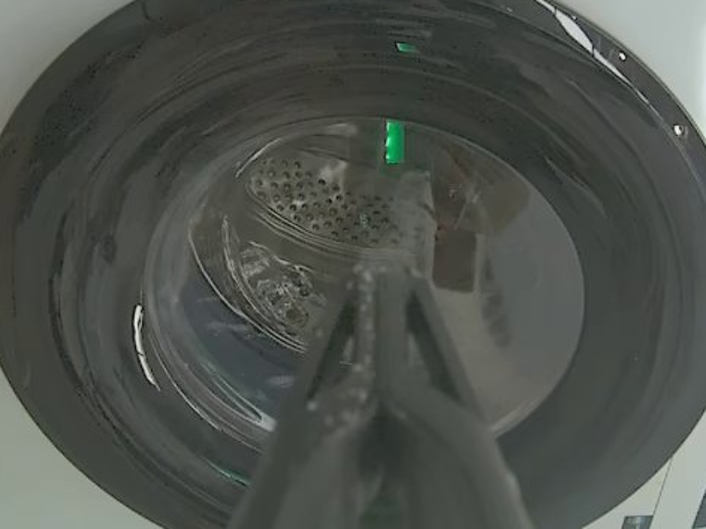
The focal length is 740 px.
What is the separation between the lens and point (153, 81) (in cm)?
40.8

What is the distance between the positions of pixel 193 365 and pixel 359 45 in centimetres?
28.7

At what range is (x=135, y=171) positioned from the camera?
44.9 centimetres

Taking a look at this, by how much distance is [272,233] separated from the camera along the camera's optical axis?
53.7 cm

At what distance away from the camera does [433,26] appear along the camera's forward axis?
1.240ft

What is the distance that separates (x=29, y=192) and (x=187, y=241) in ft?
0.349

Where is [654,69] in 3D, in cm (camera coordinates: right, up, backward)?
(16.7, 10.9, -39.5)

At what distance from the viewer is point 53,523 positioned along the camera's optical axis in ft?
2.407

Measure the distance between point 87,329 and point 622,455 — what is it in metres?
0.389

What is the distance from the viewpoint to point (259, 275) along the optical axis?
56.0 centimetres

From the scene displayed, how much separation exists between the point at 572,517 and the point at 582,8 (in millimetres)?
380

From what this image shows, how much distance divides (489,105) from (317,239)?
0.180 metres

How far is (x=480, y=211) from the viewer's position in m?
0.495

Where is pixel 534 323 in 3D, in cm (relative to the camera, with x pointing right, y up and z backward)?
(13.0, -4.2, -52.3)

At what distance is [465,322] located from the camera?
54.3 centimetres

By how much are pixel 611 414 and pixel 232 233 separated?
29.9 cm

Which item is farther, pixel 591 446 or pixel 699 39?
pixel 591 446

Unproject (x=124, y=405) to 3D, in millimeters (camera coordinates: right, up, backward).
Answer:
(-168, -104, -556)

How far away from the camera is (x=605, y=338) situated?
492 mm
